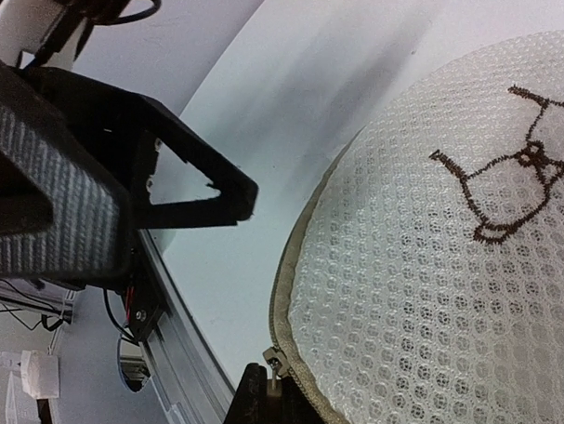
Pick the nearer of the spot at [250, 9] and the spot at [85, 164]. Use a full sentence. Comparing the spot at [250, 9] and the spot at [85, 164], the smaller distance from the camera belongs to the spot at [85, 164].
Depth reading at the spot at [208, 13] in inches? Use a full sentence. From the viewpoint of this photo, the spot at [208, 13] is 17.4 inches away.
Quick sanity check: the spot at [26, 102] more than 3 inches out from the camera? no
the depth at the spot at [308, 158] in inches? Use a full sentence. The camera is separated from the spot at [308, 158] by 11.1 inches.
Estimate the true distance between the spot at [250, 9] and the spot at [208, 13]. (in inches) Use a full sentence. The real-world distance between the spot at [250, 9] and the spot at [208, 13] is approximately 3.0 inches.
